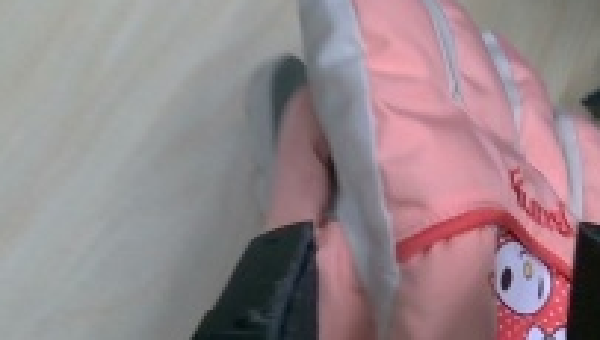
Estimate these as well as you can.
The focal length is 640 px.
Seen from the camera, pixel (184, 193) lies at a depth of 0.229 meters.
Pixel (187, 54) and pixel (184, 193) are 0.057 meters apart.
The segment joining pixel (63, 258) and pixel (22, 285) has a length of 0.014 meters.
Pixel (75, 93) sits 0.245 meters from the camera.
Pixel (113, 226) and pixel (75, 93) sit about 0.054 meters from each other.
